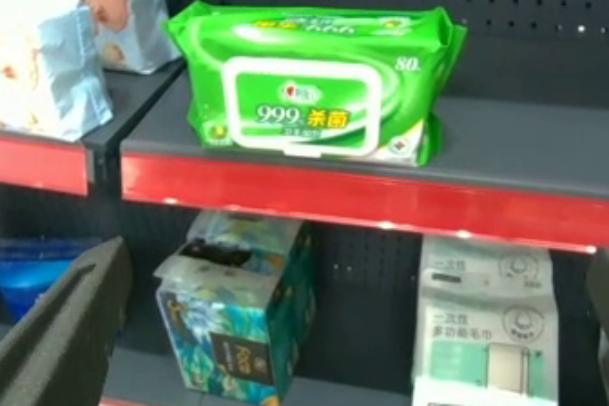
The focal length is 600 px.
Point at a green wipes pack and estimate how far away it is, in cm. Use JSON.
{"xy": [318, 80], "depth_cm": 41.5}
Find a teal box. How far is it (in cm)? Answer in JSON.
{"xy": [238, 299], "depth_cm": 63.2}
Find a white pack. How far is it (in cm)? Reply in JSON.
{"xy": [486, 347], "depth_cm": 71.1}
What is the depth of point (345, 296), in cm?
89.0
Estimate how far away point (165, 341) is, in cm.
82.2
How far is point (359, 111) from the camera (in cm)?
42.7
